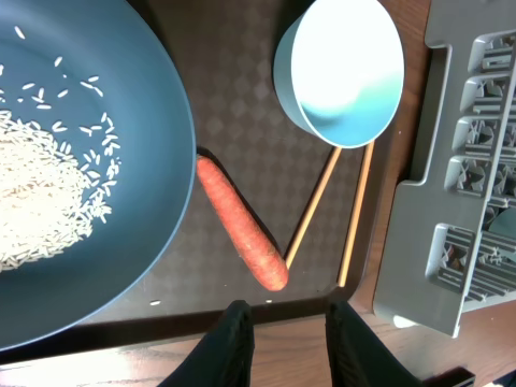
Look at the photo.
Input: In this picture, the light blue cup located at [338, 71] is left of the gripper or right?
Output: right
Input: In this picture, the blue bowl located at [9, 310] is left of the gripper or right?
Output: left
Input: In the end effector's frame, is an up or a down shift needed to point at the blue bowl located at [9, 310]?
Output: down
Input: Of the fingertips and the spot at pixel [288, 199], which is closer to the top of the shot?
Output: the spot at pixel [288, 199]
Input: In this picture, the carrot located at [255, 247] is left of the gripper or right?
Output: left
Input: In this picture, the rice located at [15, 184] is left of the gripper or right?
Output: left
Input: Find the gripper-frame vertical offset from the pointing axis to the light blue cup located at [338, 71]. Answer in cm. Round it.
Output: up: 3
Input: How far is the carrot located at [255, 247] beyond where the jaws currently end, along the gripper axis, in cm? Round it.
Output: 16
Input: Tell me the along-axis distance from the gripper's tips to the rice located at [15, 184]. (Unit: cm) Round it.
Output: 11
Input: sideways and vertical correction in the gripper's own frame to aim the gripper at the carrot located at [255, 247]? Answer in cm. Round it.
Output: left: 3 / down: 9
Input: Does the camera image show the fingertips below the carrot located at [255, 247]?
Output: yes
